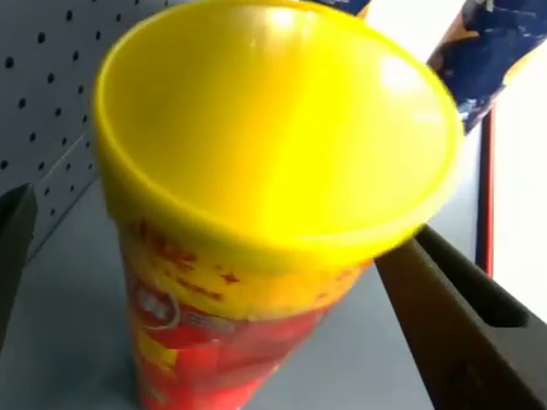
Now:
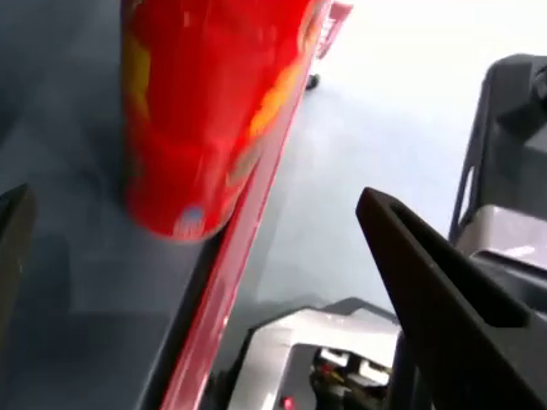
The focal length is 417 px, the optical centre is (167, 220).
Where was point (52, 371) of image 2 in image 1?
out of view
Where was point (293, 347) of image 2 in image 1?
out of view
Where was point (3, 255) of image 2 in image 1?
on the gripper
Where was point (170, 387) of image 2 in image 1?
out of view
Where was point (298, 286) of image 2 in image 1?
out of view
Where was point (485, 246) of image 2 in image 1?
out of view
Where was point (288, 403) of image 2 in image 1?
out of view
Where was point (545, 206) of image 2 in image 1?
out of view
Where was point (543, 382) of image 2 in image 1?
on the gripper
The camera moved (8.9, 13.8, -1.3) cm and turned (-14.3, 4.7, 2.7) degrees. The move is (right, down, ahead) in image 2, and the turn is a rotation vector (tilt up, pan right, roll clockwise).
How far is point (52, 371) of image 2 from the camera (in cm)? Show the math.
In image 1: out of view, so can't triangulate
Depth ≈ 20.9 cm
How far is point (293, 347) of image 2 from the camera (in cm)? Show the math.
In image 1: out of view, so can't triangulate
Depth ≈ 91.7 cm
